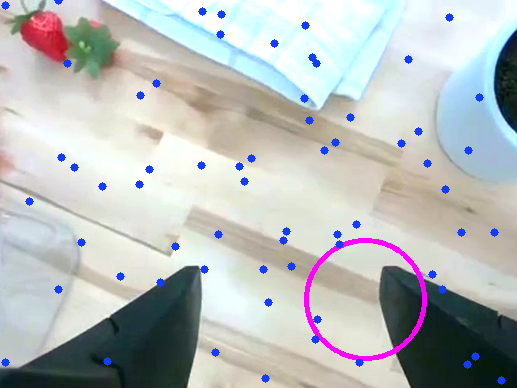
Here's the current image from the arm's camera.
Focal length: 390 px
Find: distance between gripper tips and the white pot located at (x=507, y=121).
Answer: Roughly 19.7 cm.
